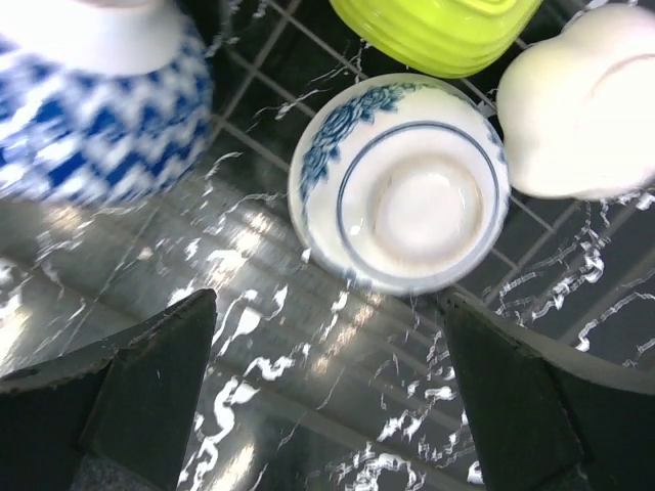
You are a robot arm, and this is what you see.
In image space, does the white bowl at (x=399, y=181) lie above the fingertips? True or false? True
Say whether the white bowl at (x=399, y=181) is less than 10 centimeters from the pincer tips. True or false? True
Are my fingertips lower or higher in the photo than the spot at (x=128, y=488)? Higher
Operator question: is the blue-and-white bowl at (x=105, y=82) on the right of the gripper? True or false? False
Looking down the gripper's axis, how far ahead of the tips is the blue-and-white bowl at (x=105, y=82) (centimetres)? 4.0
